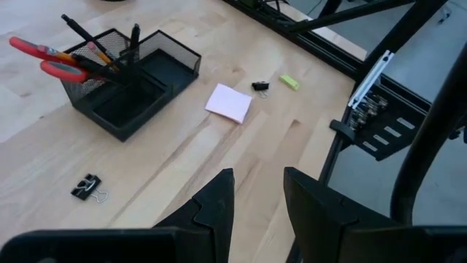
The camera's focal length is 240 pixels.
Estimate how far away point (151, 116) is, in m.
0.401
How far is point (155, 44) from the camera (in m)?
0.465
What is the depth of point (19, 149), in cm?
32.4
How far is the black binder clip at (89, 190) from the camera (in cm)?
32.0
